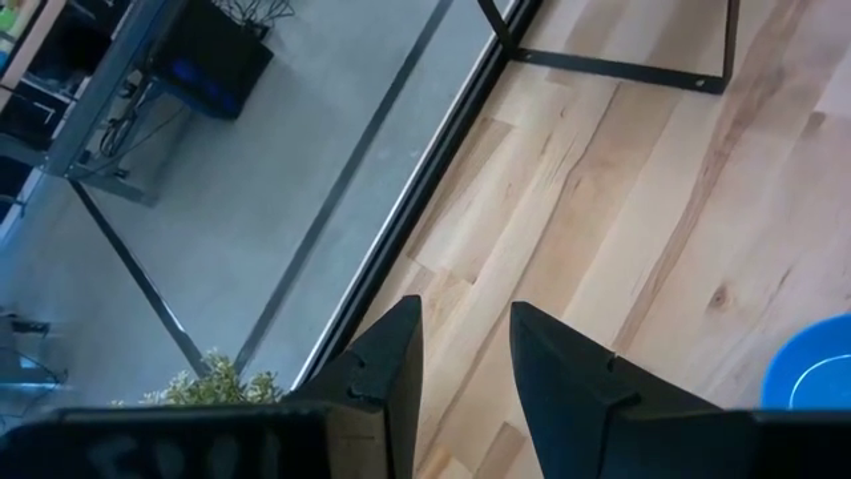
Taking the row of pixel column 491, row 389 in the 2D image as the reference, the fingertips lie above it.
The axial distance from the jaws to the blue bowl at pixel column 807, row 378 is 0.118m.
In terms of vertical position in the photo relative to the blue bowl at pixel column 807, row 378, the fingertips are further up.
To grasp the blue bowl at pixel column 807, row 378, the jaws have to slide right.
